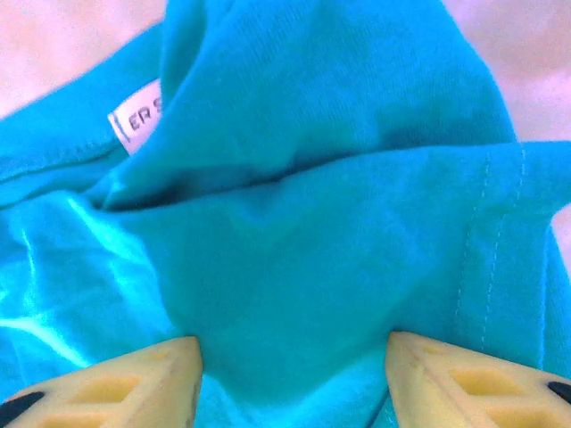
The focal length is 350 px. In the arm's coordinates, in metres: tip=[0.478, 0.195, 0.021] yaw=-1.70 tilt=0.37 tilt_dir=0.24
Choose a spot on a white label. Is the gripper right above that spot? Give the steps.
White label: pixel (134, 119)
Spot straight below the gripper: (294, 350)
Gap right in the image ≈ -0.041 m
Gap up in the image ≈ 0.063 m
Image right, in the arm's axes = (cos(yaw), sin(yaw)) = (cos(-1.70), sin(-1.70)) = (-0.129, -0.992)
Image up, in the arm's axes = (-sin(yaw), cos(yaw)) = (0.992, -0.129)
Move = gap right × image right + gap up × image up = -0.041 × (-0.129, -0.992) + 0.063 × (0.992, -0.129) = (0.068, 0.033) m
Target = tip + move = (0.478, 0.195) + (0.068, 0.033) = (0.546, 0.228) m
Length of the move = √(0.068² + 0.033²) = 0.076 m
Lined up (within 0.02 m)? 0.076 ≥ 0.02, so no
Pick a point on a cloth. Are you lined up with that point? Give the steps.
Cloth: pixel (332, 191)
Spot straight below the gripper: (294, 350)
Gap right in the image ≈ 0.011 m
Gap up in the image ≈ 0.043 m
Image right, in the arm's axes = (cos(yaw), sin(yaw)) = (cos(-1.70), sin(-1.70)) = (-0.129, -0.992)
Image up, in the arm's axes = (-sin(yaw), cos(yaw)) = (0.992, -0.129)
Move = gap right × image right + gap up × image up = 0.011 × (-0.129, -0.992) + 0.043 × (0.992, -0.129) = (0.041, -0.016) m
Target = tip + move = (0.478, 0.195) + (0.041, -0.016) = (0.519, 0.179) m
Length of the move = √(0.041² + (-0.016)²) = 0.044 m
Lined up (within 0.02 m)? 0.044 ≥ 0.02, so no
